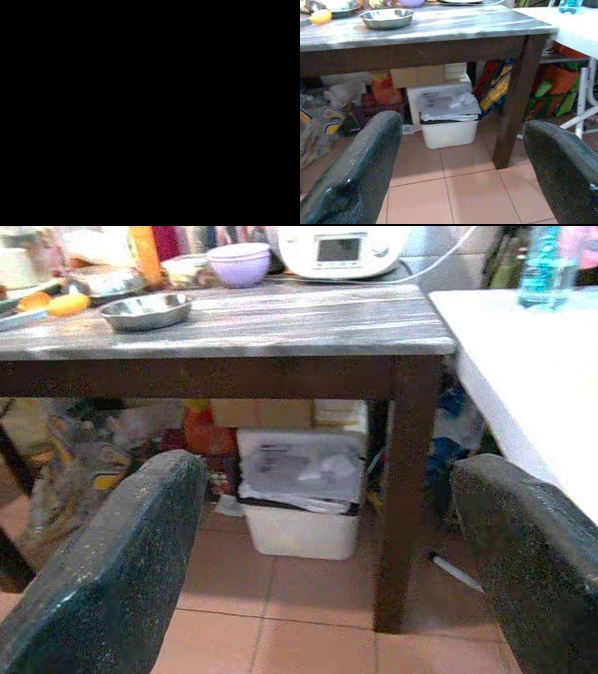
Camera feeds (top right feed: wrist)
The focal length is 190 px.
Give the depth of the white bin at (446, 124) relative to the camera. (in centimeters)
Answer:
About 96.5 cm
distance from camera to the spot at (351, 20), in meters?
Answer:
About 0.623 m
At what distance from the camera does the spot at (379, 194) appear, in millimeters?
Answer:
About 73 mm
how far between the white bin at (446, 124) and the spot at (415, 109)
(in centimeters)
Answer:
About 26.3 cm
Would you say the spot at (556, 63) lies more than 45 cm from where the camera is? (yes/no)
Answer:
Yes
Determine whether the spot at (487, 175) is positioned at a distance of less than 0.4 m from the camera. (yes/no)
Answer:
No
